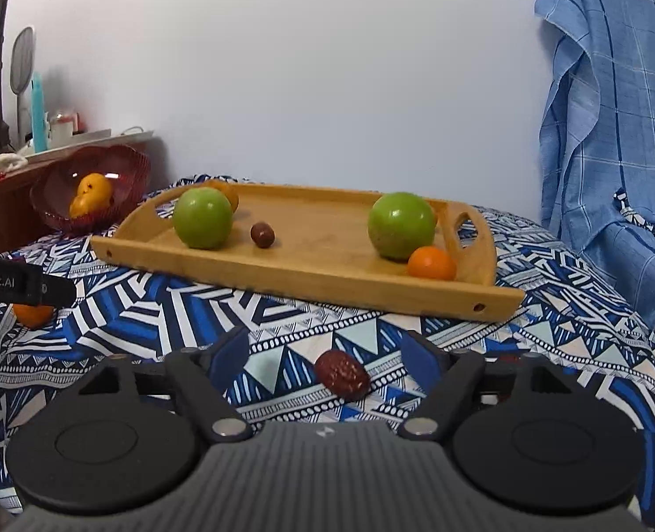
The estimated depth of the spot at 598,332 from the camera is 20.2cm.
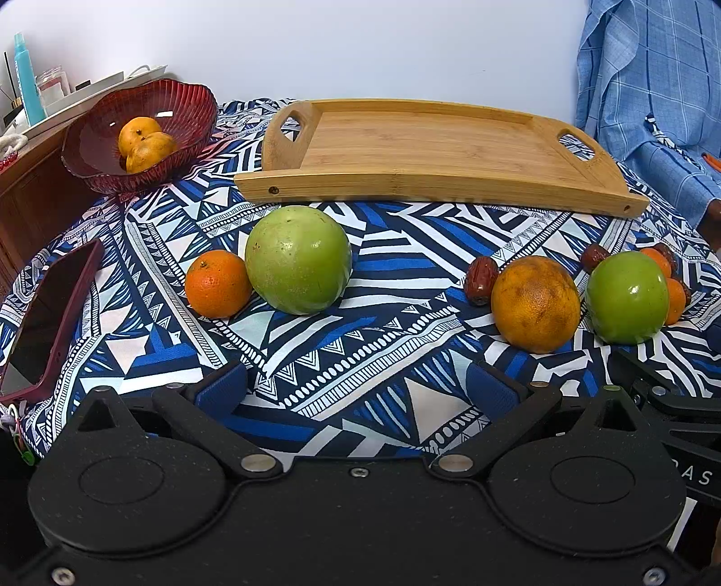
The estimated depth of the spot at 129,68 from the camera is 52.9cm.
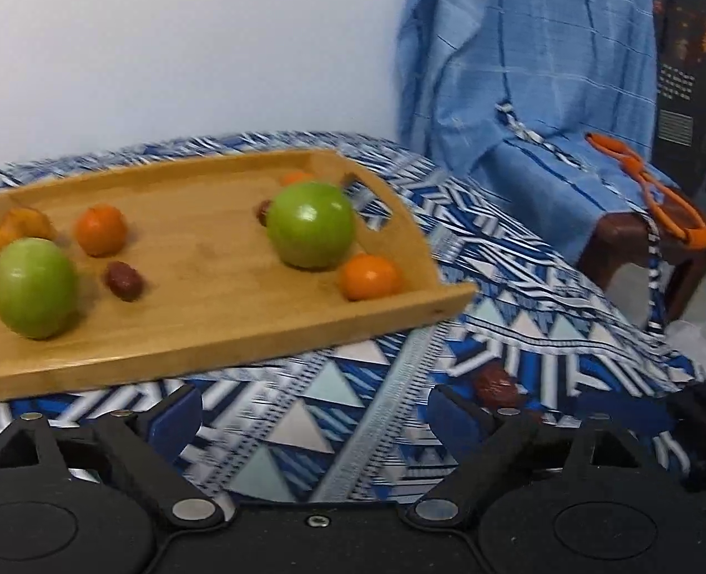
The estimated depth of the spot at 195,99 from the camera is 56.8cm.
